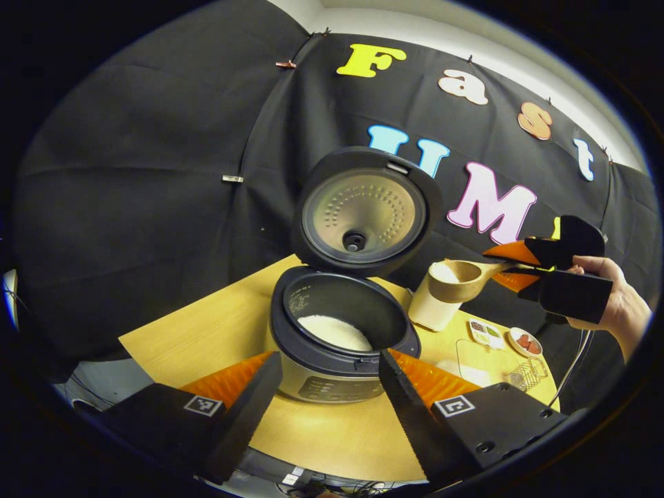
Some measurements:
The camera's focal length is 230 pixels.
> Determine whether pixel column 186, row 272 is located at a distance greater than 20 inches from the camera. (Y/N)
Y.
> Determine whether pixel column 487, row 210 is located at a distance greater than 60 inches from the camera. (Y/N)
N.
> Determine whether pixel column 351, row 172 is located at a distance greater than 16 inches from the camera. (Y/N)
N.
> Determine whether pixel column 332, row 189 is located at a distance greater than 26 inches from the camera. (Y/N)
N.
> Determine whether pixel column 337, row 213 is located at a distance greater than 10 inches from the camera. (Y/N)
Y.
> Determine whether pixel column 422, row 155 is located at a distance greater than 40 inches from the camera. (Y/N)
N.
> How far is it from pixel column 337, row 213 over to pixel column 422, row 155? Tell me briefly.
About 24.4 inches, straight-line.
